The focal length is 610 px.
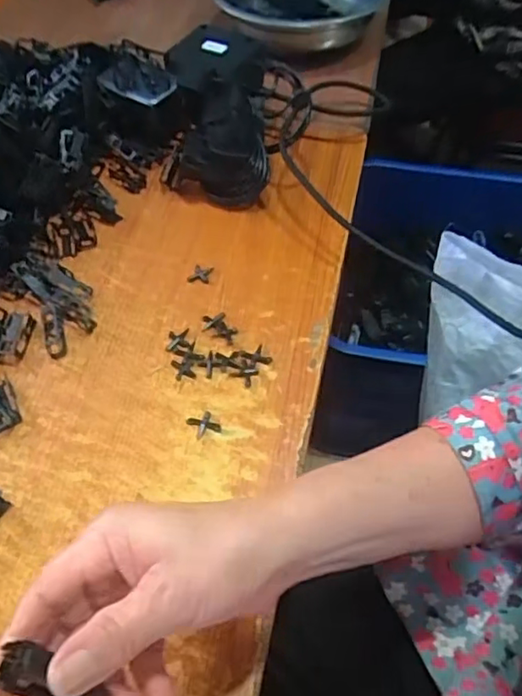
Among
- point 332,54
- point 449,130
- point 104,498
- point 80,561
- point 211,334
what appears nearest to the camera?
point 80,561

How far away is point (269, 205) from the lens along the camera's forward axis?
0.549 metres

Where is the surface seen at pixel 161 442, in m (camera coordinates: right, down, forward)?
(-0.067, 0.063, 0.406)

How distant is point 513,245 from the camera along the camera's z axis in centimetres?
108.5

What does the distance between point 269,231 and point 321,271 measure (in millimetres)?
64

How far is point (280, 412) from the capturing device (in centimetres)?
41.9

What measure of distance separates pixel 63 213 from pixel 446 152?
0.767 metres

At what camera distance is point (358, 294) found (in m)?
1.004

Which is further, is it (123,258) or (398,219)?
(398,219)

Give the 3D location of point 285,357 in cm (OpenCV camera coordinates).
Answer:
(1.7, 0.7, 44.5)

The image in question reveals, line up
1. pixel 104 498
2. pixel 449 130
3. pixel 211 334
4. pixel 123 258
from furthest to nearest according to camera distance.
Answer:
pixel 449 130 → pixel 123 258 → pixel 211 334 → pixel 104 498

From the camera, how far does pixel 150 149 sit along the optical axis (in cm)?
58.0

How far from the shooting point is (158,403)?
1.390ft

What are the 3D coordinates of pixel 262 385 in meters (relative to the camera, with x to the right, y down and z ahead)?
(0.001, 0.026, 0.432)

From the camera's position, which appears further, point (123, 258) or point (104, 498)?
point (123, 258)

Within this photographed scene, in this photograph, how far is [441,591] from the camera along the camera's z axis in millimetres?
432

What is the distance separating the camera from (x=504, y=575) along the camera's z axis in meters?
0.428

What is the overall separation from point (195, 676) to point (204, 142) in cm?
39.9

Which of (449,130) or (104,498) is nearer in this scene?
(104,498)

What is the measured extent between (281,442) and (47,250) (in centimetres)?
26.0

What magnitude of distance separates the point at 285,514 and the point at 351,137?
429 mm

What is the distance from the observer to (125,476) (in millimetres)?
392

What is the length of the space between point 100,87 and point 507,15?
65.9 cm
